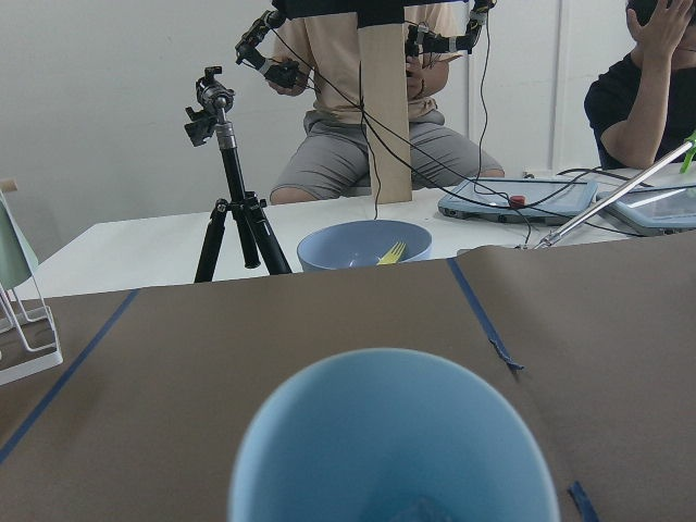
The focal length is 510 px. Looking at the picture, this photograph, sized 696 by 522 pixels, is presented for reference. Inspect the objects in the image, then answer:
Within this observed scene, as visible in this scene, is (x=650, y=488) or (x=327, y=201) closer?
(x=650, y=488)

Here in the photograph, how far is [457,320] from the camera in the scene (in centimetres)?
50.0

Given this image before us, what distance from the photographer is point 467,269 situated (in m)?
0.600

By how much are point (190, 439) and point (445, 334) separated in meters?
0.242

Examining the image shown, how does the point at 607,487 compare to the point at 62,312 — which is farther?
the point at 62,312

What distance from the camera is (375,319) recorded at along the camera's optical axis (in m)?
0.518

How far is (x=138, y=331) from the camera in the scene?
0.546 m

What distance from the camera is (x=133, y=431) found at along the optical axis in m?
0.397

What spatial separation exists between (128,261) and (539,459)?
99.4 cm

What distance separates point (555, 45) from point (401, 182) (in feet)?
5.245

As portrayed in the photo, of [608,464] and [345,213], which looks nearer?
[608,464]

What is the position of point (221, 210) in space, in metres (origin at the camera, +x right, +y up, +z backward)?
(-0.168, 0.071, -0.667)

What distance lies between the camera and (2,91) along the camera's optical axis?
2.229 meters

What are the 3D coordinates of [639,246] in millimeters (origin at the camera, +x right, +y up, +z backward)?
(355, 22, -616)

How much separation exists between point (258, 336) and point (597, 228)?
0.703 metres

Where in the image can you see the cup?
(392,446)

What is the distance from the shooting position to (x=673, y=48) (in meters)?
1.217

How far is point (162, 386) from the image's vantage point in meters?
0.448
